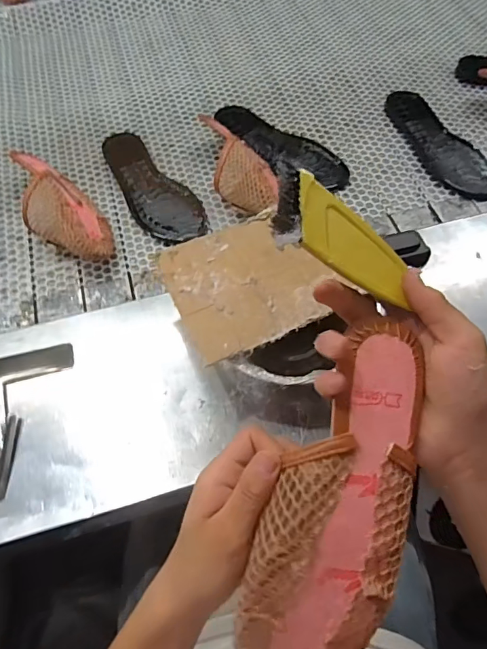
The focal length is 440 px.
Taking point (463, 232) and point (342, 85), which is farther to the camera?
point (342, 85)

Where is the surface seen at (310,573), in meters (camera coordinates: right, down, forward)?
(0.041, 0.151, 0.268)

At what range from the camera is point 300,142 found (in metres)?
0.708

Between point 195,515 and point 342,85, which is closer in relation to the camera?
point 195,515

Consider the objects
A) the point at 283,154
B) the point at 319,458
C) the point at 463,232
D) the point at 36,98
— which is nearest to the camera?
the point at 319,458

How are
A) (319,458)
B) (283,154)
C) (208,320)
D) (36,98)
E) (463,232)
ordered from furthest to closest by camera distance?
1. (36,98)
2. (283,154)
3. (463,232)
4. (208,320)
5. (319,458)

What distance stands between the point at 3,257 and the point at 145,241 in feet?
0.662

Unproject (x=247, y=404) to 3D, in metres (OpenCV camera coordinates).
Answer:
(0.005, 0.088, 0.489)

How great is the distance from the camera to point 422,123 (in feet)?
2.381

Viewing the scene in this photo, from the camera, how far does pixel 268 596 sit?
10.39 inches

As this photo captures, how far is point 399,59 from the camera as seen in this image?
817 millimetres

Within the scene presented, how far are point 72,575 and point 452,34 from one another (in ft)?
4.546

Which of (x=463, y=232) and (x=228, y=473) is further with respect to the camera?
(x=463, y=232)

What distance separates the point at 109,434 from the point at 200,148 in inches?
18.87

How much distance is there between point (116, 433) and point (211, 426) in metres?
0.106

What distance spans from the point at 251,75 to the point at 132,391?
0.631 m

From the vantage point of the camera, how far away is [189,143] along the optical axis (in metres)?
0.729

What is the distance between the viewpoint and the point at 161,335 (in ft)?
1.788

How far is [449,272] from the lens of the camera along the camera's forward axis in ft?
1.873

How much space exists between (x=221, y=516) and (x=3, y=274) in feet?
1.645

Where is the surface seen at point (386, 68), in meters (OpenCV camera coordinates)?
(0.262, -0.471, 0.810)

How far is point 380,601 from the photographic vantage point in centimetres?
27.1

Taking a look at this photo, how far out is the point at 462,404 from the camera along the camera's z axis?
0.908ft
